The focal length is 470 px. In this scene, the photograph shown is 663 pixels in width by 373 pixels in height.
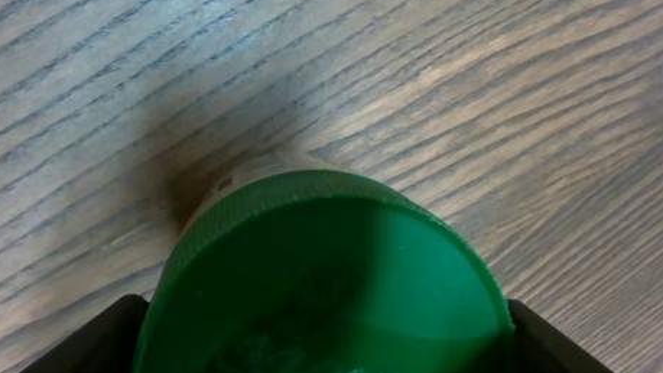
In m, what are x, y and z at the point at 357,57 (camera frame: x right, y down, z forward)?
(0.009, -0.044, 0.158)

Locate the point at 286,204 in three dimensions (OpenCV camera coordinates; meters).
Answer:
(-0.007, 0.003, 0.074)

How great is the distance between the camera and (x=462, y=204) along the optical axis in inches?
7.01

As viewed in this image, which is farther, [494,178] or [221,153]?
[494,178]

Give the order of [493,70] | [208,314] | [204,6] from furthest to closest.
1. [493,70]
2. [204,6]
3. [208,314]

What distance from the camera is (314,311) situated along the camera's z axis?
7.8 centimetres

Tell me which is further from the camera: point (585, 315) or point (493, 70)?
point (585, 315)

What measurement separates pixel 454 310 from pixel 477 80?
0.11 metres

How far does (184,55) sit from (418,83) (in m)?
0.08

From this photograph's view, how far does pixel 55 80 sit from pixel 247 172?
64 millimetres

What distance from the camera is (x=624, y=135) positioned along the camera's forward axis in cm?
19.2

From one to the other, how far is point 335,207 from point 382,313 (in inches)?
0.79

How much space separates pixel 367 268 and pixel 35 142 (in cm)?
11.5

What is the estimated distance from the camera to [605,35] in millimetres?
182

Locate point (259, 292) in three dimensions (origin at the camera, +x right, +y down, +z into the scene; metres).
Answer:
(-0.011, 0.017, 0.075)

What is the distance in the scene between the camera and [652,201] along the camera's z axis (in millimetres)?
201

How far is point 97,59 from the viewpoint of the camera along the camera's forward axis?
0.14 meters

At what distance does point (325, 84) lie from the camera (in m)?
0.16

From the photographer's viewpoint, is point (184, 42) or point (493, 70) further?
point (493, 70)

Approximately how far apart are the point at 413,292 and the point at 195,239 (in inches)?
1.54

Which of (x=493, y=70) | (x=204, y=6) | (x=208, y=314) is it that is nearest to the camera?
(x=208, y=314)

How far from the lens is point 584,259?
197mm

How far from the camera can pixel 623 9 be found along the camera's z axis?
0.18m
